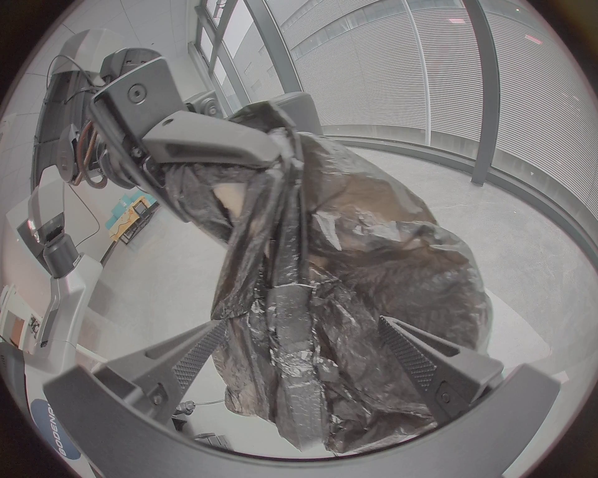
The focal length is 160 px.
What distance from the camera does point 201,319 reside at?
0.515 meters

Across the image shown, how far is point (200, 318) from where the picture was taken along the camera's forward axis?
20.41 inches

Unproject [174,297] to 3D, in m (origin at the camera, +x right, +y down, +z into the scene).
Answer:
(-0.610, 0.286, 0.643)

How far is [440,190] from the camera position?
0.488 metres

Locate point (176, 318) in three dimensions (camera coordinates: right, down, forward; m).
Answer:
(-0.535, 0.344, 0.555)

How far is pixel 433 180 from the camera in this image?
0.537 m

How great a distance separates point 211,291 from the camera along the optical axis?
1.945 ft

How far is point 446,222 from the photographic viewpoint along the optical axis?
0.397 m

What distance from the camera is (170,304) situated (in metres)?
0.621

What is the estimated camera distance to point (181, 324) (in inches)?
20.65

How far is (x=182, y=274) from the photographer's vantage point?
0.740 meters
